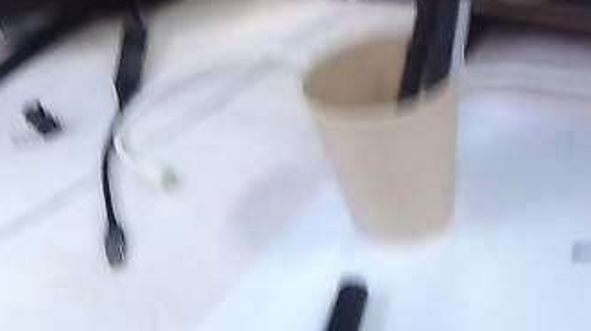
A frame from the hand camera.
Input: Any idea how wide the beige paper cup is? Give it in centimetres. Round it. Tell me briefly.
Output: It measures about 6 centimetres.
Input: Length of the beige paper cup? Give it in centimetres. Round it. Tell me briefly.
Output: I'd guess 10 centimetres.
